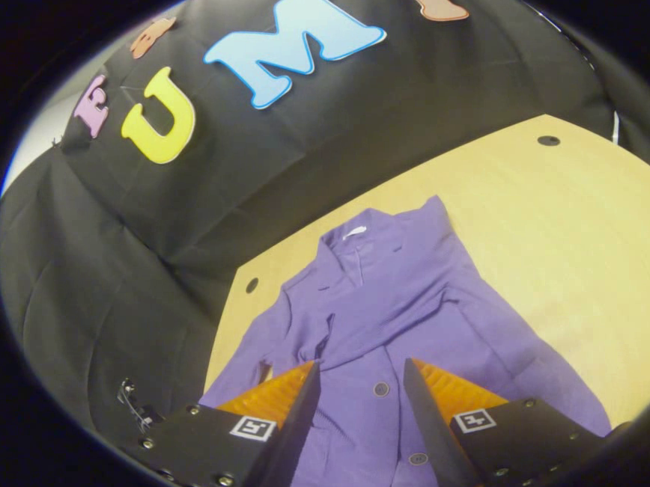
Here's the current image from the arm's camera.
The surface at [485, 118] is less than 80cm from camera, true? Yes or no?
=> yes
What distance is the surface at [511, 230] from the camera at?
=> approximately 28.1cm
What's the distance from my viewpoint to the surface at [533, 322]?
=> approximately 18.0cm
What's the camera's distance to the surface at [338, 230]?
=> approximately 54.4cm
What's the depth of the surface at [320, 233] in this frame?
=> approximately 64.1cm
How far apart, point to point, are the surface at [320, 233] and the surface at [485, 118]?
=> approximately 57.9cm
